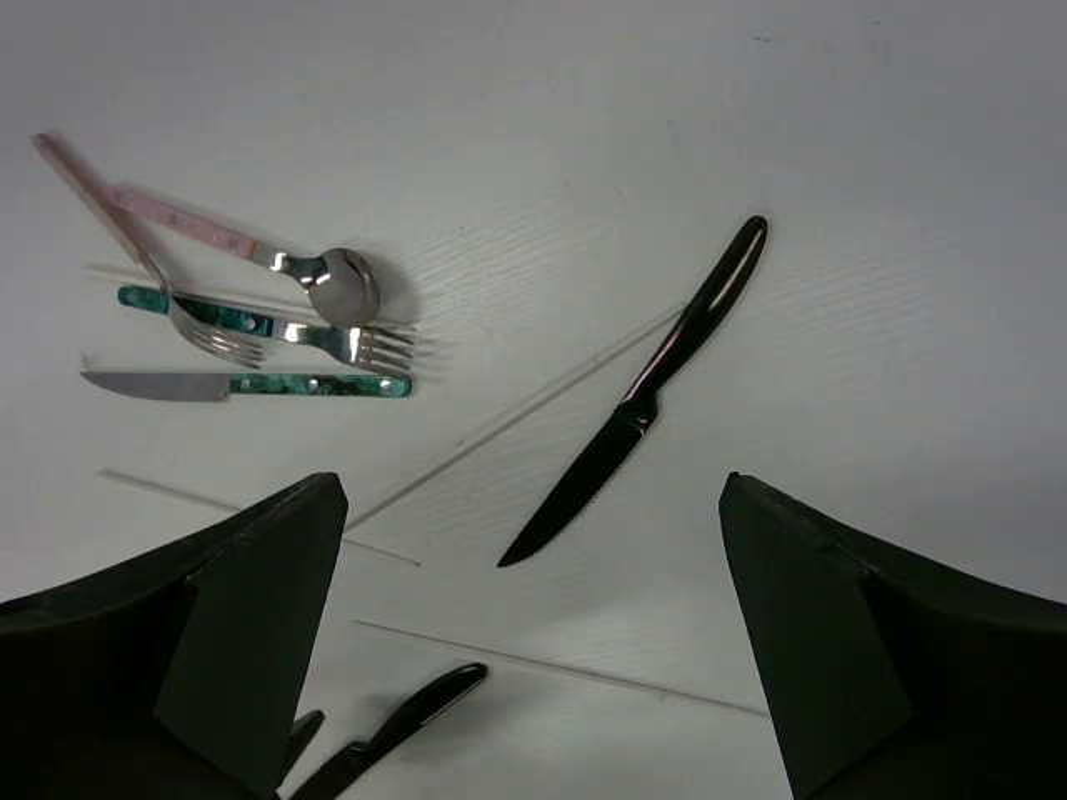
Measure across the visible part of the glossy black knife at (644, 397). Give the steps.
Actual size: about 20.0 cm
Edges: (528, 557), (768, 228)
Size in the image = sqrt((768 - 528)^2 + (557 - 228)^2) = 407 px
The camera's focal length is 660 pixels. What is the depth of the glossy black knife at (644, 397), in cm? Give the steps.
Distance = focal length * actual size / size in the image = 660 * 20.0 / 407 = 32.4 cm
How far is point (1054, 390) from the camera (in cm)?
27.4
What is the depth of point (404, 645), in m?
0.373
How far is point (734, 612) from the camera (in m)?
0.319
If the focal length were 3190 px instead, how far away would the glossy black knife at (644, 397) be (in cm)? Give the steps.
Distance = focal length * actual size / size in the image = 3190 * 20.0 / 407 = 156.8 cm
